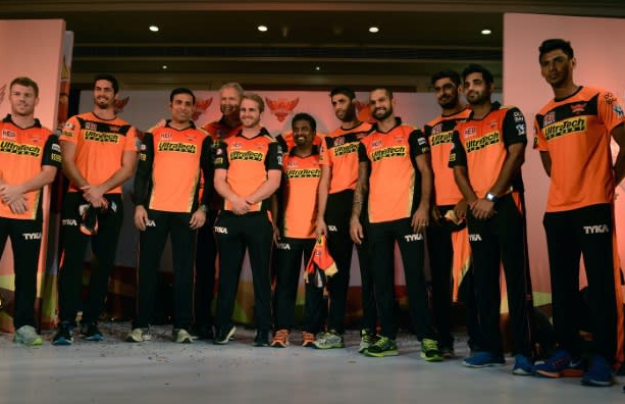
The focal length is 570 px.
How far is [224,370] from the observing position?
2.70 m

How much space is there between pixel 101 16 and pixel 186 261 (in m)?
4.73

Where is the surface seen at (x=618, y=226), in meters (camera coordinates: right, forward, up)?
(2.27, 4.12, -0.18)

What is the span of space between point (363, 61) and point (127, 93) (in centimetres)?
369

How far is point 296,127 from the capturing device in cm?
405

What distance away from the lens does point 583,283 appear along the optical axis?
401cm

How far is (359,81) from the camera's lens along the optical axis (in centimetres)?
887

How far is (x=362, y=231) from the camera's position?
3.67 meters

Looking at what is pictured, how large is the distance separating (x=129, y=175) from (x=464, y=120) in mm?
2395

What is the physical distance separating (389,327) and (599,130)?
1.63m

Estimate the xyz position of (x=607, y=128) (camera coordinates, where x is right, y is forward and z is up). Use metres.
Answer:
(1.39, 2.63, 0.35)

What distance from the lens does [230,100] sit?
4.38 m

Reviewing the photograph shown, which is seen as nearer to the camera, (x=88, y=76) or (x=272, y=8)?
(x=272, y=8)

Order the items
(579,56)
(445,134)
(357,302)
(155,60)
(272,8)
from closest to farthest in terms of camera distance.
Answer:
(445,134), (579,56), (357,302), (272,8), (155,60)

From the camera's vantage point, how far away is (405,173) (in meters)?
3.53

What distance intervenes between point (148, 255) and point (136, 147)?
84cm

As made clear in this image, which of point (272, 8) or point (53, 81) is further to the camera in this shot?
point (272, 8)

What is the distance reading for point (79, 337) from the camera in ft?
13.2

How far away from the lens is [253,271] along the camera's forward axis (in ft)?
12.7

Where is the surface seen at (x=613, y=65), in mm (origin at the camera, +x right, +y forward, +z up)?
(2328, 4329, 1055)

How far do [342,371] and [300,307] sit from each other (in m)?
2.55

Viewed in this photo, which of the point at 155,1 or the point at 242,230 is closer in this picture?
the point at 242,230

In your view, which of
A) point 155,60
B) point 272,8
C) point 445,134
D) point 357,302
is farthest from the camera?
point 155,60
